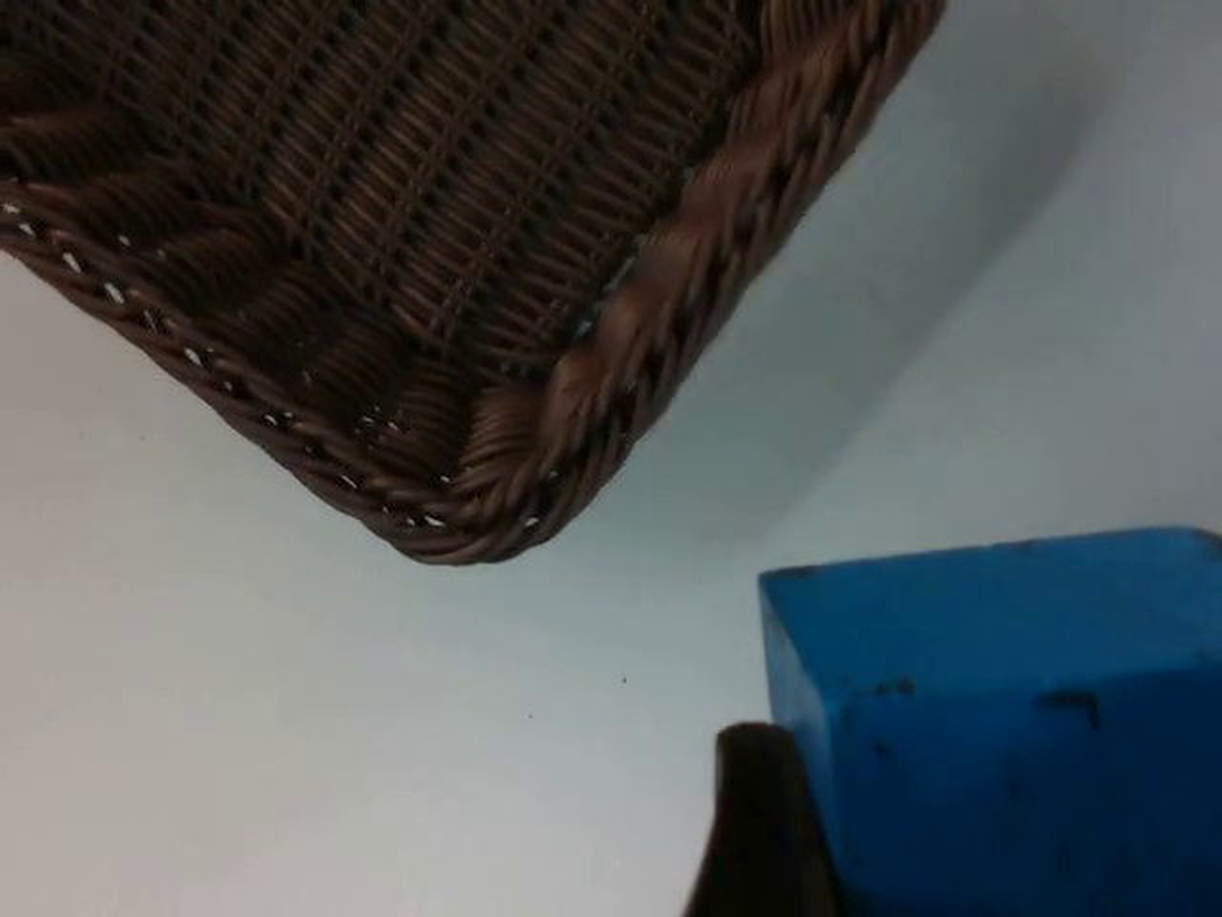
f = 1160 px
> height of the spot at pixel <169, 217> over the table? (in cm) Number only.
3
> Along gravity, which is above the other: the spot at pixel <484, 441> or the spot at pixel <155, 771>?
spot at pixel <484, 441>
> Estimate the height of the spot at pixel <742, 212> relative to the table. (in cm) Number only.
6
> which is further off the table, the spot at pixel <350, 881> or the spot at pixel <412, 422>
spot at pixel <412, 422>
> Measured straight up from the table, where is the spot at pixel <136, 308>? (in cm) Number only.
6
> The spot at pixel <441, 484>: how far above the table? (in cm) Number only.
5
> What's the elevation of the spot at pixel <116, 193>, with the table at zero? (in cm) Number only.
4
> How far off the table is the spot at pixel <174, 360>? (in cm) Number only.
6
